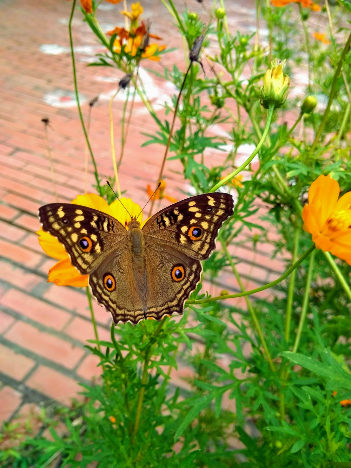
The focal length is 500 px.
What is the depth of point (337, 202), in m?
0.14
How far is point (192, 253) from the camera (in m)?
0.15
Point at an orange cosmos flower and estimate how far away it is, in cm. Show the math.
Pixel: (59, 250)
Edge pixels: (47, 281), (123, 197)
Apparent span = sqrt((123 - 47)**2 + (281 - 197)**2) = 113 px
Real span ~ 3.2 cm
Depth = focal length * real span / apparent span = 500 * 3.2 / 113 = 14.2 cm
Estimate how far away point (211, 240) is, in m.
0.14
